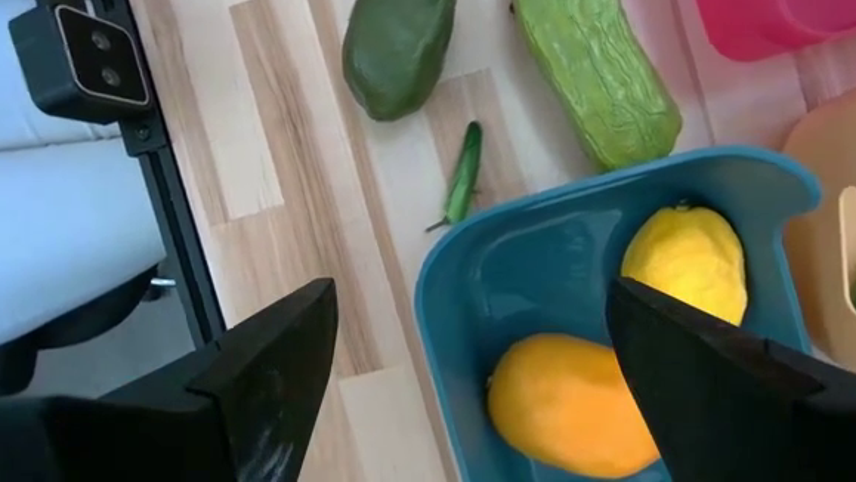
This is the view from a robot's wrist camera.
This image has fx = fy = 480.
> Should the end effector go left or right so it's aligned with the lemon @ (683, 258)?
Right.
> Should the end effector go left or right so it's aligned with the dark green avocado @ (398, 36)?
Left.
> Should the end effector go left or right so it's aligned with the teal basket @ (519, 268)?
Right.
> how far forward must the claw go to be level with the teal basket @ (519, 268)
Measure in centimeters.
Approx. 12.5 cm.
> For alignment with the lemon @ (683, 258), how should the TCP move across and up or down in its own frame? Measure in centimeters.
9.2 cm right, 2.7 cm down.
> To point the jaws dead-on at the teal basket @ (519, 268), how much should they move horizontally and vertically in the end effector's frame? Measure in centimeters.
3.5 cm right, 5.3 cm down.
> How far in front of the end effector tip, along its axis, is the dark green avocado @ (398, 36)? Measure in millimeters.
Approx. 123 mm.
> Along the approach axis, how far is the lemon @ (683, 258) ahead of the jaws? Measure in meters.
Approx. 0.081 m.
